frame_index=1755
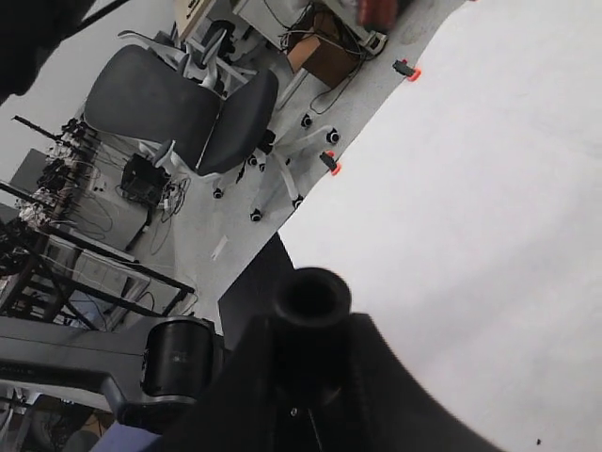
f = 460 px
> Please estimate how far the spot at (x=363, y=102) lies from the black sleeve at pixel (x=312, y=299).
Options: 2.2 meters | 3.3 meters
2.2 meters
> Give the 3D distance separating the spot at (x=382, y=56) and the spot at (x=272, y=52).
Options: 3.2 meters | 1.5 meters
1.5 meters
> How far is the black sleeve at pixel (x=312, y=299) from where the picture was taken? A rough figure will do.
0.1 meters
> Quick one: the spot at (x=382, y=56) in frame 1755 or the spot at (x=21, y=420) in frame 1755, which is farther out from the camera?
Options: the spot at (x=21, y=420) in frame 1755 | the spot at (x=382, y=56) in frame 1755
the spot at (x=21, y=420) in frame 1755
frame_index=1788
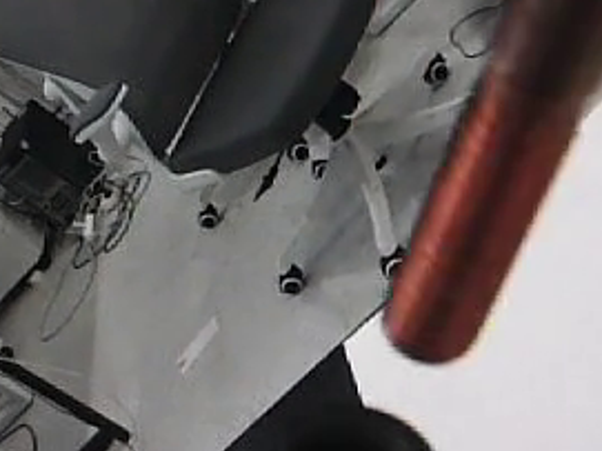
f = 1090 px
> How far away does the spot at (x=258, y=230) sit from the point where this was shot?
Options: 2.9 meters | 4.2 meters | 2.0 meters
2.9 meters
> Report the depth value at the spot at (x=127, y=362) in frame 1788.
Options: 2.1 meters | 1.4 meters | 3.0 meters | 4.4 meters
3.0 meters
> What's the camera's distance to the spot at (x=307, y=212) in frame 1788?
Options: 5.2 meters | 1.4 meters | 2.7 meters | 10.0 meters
2.7 meters
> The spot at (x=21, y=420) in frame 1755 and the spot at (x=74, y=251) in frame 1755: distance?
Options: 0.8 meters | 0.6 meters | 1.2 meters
1.2 meters
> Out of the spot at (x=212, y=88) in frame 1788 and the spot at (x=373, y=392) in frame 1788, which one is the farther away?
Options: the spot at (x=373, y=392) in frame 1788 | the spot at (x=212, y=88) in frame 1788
the spot at (x=212, y=88) in frame 1788
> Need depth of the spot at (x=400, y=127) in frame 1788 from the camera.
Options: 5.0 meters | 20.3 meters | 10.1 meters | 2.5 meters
2.5 meters
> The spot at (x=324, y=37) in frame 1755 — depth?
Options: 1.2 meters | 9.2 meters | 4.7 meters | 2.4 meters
2.4 meters
